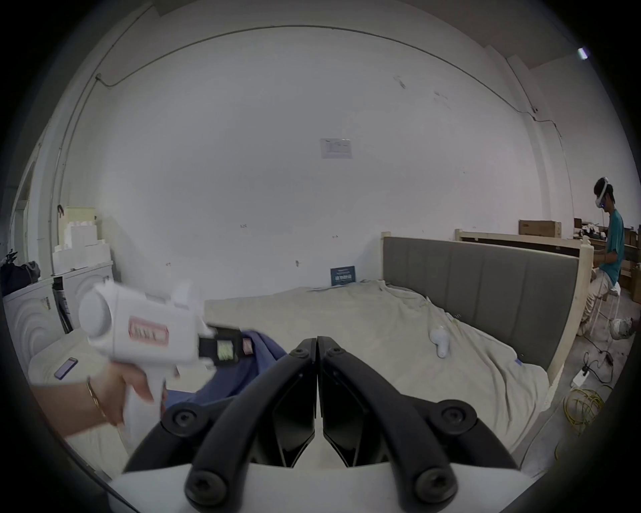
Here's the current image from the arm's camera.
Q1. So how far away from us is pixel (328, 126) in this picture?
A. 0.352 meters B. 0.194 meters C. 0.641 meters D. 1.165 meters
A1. D. 1.165 meters

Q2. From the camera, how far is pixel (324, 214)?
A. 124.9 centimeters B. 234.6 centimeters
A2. A. 124.9 centimeters

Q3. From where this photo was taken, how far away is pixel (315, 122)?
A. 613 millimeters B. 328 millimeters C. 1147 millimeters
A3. C. 1147 millimeters

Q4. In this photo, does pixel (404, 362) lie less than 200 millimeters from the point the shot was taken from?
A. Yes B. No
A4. B. No

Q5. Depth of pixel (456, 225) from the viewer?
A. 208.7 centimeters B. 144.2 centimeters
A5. B. 144.2 centimeters

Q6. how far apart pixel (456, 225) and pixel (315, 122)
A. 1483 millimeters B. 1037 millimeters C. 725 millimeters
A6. A. 1483 millimeters

